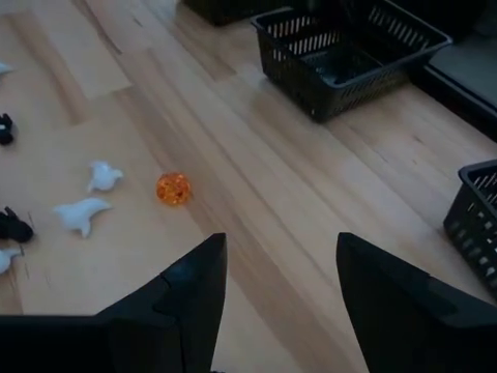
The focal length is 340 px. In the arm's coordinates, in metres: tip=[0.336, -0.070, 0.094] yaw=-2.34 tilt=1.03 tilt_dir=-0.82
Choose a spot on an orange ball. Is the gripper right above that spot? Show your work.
Orange ball: at (174, 189)
Spot straight below the gripper: (254, 335)
Error right in the image ≈ -0.056 m
Error up in the image ≈ 0.096 m
Image right, in the arm's axes = (cos(yaw), sin(yaw)) = (cos(-2.34), sin(-2.34)) = (-0.696, -0.718)
Image up, in the arm's axes = (-sin(yaw), cos(yaw)) = (0.718, -0.696)
Move = error right × image right + error up × image up = -0.056 × (-0.696, -0.718) + 0.096 × (0.718, -0.696) = (0.108, -0.027) m
Target = tip + move = (0.336, -0.070) + (0.108, -0.027) = (0.444, -0.097) m
Distance to move = √(0.108² + (-0.027)²) = 0.111 m
Lined up (within 0.02 m)? 0.111 ≥ 0.02, so no
